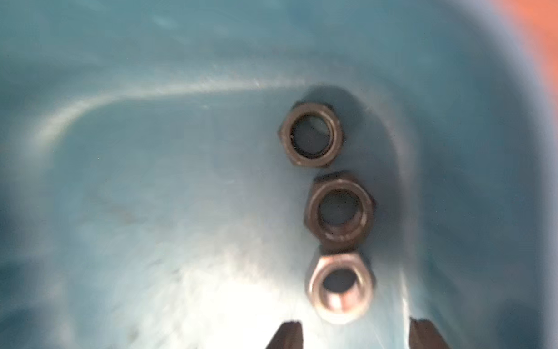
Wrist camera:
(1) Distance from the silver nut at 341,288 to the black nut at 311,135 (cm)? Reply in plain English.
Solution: Somewhere around 5.9 cm.
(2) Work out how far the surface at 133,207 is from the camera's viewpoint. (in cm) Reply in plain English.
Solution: Estimated at 13.4 cm.
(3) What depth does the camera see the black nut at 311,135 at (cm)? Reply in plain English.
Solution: The depth is 11.7 cm.
